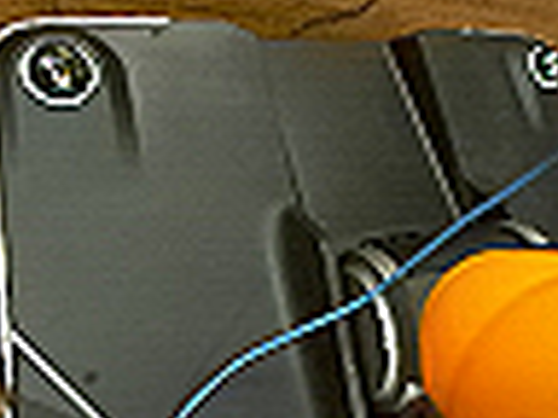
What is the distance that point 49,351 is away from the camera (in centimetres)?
38.4

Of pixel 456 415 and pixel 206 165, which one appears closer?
pixel 456 415

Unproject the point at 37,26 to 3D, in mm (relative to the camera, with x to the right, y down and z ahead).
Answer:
(-185, -143, 439)

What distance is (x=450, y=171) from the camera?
549mm

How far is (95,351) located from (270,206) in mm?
169

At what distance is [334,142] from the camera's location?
0.540 m

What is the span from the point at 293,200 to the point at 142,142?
0.132 m

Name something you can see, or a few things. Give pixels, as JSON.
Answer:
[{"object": "thin blue cable", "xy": [456, 229]}]

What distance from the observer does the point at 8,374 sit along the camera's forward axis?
1.269 ft

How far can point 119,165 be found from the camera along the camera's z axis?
44.0cm

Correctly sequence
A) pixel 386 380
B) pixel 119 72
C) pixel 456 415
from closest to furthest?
pixel 456 415
pixel 386 380
pixel 119 72

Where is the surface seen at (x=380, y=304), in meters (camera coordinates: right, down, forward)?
(0.072, 0.067, 0.366)

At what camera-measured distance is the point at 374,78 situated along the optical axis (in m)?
0.591

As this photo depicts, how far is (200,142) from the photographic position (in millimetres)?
462

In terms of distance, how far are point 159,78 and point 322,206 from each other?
18.4 cm

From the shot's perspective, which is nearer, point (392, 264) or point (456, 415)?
point (456, 415)

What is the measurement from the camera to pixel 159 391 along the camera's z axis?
392 millimetres

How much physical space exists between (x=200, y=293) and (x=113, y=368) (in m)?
0.077
